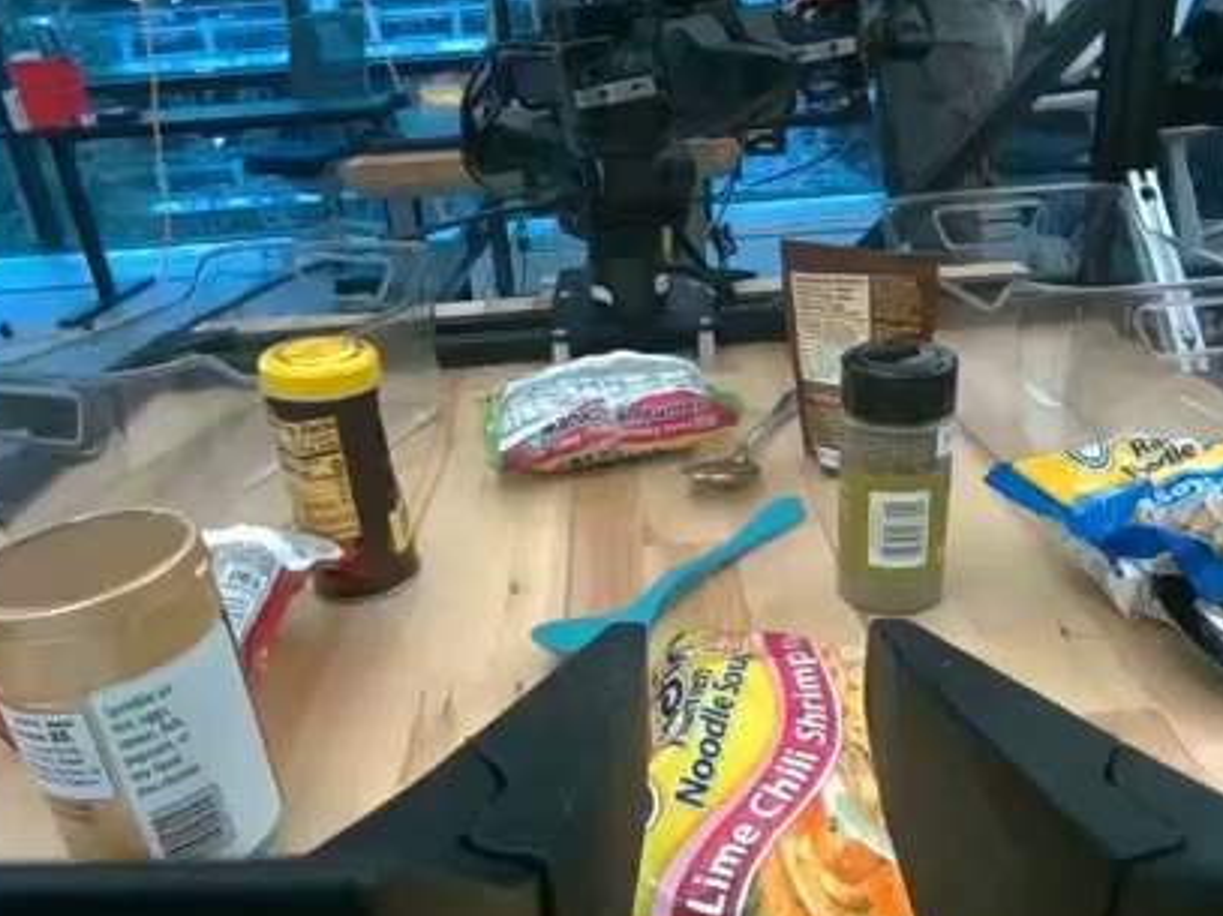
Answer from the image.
<question>I need the length of the packet near (620, 406).
(A) 25.4 cm
(B) 50.0 cm
(C) 12.9 cm
(D) 6.6 cm</question>
<answer>(C)</answer>
<question>Work out how far the teal spoon is from the camera's viewpoint.
(A) 74.3 cm
(B) 46.7 cm
(C) 118.3 cm
(D) 29.3 cm</question>
<answer>(B)</answer>
<question>From where this photo was taken, how far away is the packet near (620, 406)?
(A) 98.5 cm
(B) 29.4 cm
(C) 180.1 cm
(D) 53.8 cm</question>
<answer>(D)</answer>
